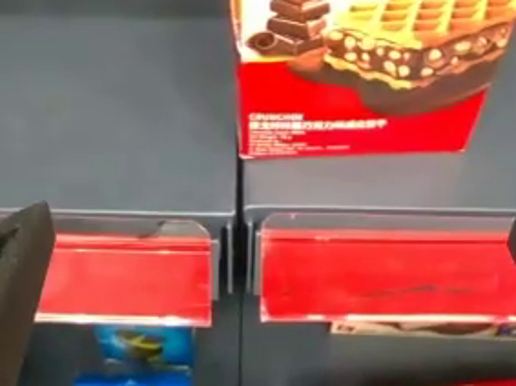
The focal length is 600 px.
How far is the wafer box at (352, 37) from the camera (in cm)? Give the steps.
True size: about 9.7 cm
Edges: (234, 37), (511, 37)
Size in pixels = 511 - 234 = 277 px
Distance from the camera = focal length * true size / size in pixels = 600 * 9.7 / 277 = 21.0 cm
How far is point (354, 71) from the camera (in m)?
0.22
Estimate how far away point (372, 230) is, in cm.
22.8
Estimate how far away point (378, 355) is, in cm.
64.0
